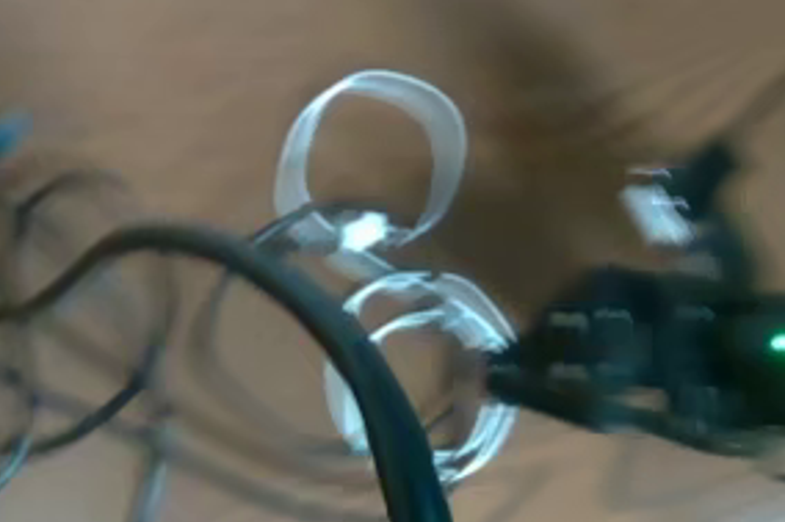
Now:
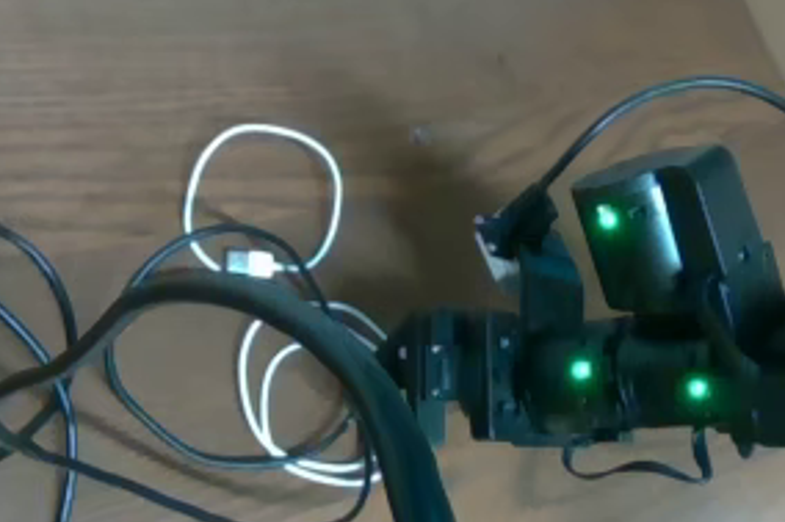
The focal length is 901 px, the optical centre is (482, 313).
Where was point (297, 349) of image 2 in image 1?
[397, 326]
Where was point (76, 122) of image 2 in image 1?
[182, 62]
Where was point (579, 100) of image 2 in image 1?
[707, 63]
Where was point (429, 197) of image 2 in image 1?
[544, 164]
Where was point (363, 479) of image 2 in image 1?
[455, 471]
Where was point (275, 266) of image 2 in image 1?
[384, 231]
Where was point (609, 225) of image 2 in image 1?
moved
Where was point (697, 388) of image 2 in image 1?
moved
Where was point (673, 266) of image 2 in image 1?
moved
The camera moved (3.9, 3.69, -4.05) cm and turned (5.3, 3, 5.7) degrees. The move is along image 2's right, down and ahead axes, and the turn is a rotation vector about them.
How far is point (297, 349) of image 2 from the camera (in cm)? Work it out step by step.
Same point in image 1: (397, 326)
Lens distortion: small
With the camera's turn undone = (397, 326) rotated by (-5.3, -3, -5.7) degrees = (354, 421)
Parallax in y = 421 - 349 = 72 px
Pixels from centre = 421 - 313 = 108 px
Depth = (focal length * move down - pixels from centre * move ahead) / parallax = (901 * 3.69 - 108 * (-4.05)) / 72 = (3324.69 - (-437.4)) / 72 = 3762.09 / 72 = 52.3 cm
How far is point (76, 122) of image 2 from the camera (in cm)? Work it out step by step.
Same point in image 1: (182, 62)
Lens distortion: small
With the camera's turn undone = (182, 62) rotated by (-5.3, -3, -5.7) degrees = (116, 179)
Parallax in y = 179 - 122 = 57 px
Pixels from centre = 179 - 313 = -134 px
Depth = (focal length * move down - pixels from centre * move ahead) / parallax = (901 * 3.69 - (-134) * (-4.05)) / 57 = (3324.69 - 542.7) / 57 = 2781.99 / 57 = 48.8 cm
